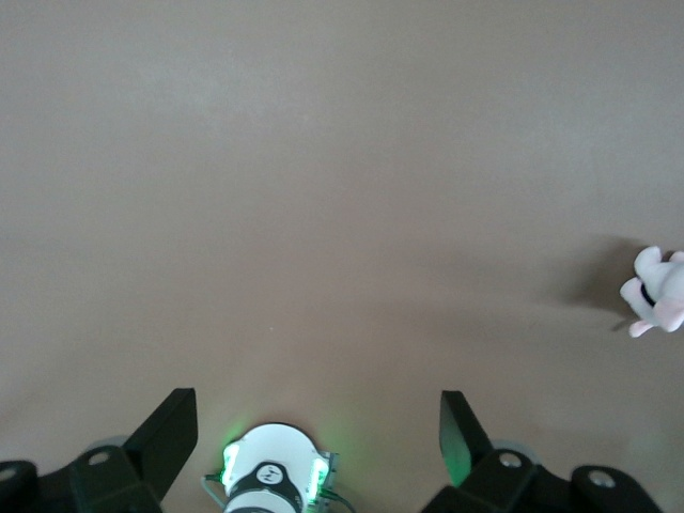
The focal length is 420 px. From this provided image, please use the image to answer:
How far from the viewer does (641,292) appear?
61.0cm

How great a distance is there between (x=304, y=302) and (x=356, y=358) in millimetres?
127

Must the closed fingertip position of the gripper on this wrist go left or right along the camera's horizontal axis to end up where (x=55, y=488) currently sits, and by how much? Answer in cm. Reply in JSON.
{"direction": "left", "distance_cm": 6.2}

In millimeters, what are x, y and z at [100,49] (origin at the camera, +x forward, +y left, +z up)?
(587, 349, 302)

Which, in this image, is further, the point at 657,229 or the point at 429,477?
the point at 429,477

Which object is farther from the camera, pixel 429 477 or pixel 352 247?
pixel 429 477

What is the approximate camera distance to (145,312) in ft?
2.222

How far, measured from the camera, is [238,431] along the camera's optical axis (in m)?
0.723

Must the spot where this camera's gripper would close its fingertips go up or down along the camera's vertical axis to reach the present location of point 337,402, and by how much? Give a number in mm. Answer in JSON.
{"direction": "down", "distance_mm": 178}

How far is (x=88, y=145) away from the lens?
0.618m

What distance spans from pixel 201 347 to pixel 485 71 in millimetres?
610

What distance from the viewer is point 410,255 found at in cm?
64.1

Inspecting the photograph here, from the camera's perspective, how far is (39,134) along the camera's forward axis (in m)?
0.617

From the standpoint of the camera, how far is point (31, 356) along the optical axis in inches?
27.69

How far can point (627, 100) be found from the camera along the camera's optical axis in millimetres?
579

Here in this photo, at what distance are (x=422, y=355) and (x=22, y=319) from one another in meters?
0.669

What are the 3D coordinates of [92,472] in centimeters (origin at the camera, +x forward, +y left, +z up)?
(10.2, 6.3, -5.2)

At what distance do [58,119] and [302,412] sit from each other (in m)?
0.597

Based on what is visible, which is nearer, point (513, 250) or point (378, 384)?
point (513, 250)

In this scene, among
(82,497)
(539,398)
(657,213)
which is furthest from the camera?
(539,398)

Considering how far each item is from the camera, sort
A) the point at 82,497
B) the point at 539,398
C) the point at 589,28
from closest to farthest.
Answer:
the point at 82,497
the point at 589,28
the point at 539,398

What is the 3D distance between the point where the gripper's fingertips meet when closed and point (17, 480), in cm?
9.5

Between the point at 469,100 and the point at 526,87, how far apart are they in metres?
0.081

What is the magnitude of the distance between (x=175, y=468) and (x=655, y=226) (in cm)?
72.1

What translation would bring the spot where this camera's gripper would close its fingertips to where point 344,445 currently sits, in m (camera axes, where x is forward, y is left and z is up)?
(0.557, -0.009, -0.260)

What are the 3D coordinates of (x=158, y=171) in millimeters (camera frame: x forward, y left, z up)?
(624, 282, 135)

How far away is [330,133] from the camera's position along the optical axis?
0.603 metres
